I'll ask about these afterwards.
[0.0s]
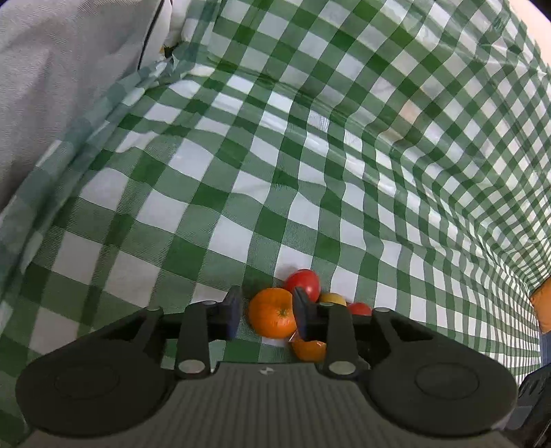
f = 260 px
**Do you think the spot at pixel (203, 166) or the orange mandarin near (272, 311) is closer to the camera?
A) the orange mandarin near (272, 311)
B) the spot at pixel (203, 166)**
A) the orange mandarin near (272, 311)

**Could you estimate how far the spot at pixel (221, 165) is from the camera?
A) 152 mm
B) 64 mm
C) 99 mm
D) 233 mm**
D) 233 mm

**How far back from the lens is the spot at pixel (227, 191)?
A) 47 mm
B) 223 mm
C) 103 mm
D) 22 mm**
B) 223 mm

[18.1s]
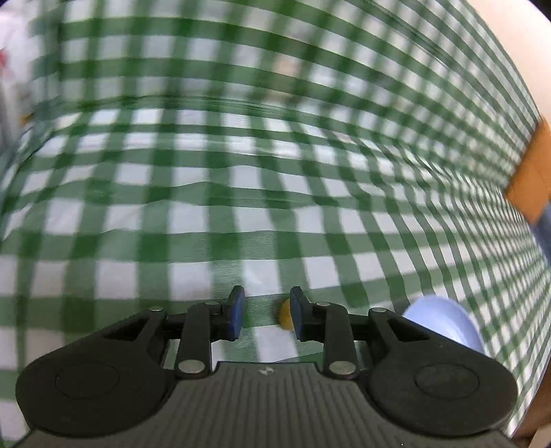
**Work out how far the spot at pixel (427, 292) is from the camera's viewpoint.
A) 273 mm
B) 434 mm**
A) 273 mm

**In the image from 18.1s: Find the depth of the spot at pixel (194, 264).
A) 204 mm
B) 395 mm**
A) 204 mm

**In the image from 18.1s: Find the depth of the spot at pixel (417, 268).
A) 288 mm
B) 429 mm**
A) 288 mm

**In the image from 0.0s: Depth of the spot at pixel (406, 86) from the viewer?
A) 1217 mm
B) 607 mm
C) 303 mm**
C) 303 mm

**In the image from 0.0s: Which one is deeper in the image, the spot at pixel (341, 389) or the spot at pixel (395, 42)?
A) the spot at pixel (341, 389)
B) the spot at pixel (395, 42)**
B) the spot at pixel (395, 42)

